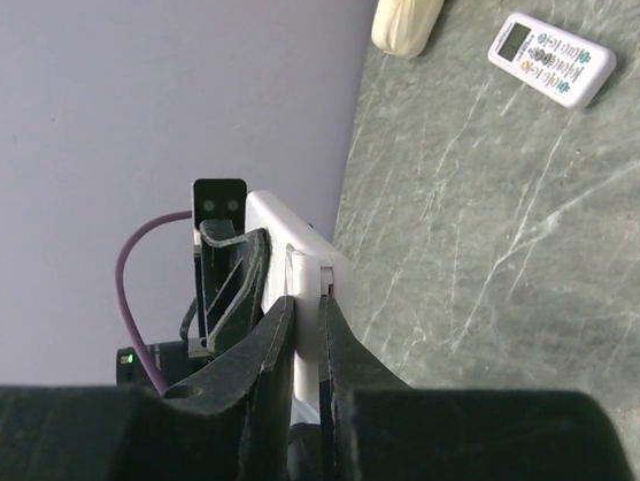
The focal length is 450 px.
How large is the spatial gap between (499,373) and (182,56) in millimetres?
585

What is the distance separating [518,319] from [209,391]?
15.17 inches

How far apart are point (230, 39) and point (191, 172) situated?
0.679 feet

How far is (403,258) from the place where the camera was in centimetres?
56.4

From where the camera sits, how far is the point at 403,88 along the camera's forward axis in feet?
2.033

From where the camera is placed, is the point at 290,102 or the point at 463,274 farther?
the point at 290,102

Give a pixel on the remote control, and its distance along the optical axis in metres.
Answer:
[552,60], 0.385 metres

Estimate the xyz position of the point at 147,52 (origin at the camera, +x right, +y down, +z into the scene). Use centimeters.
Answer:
(-24.2, -26.4, 63.8)

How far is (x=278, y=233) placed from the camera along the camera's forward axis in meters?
0.196

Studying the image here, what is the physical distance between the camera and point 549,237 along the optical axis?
0.385 m

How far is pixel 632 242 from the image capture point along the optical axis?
0.325 metres

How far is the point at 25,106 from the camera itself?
585mm

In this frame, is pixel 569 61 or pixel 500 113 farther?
pixel 500 113

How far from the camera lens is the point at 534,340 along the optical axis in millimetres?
383

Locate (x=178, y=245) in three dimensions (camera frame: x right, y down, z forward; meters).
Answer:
(-0.212, 0.008, 0.678)

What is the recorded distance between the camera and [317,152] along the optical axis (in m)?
0.756

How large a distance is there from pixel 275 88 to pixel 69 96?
290 millimetres

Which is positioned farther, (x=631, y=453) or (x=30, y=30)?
(x=30, y=30)
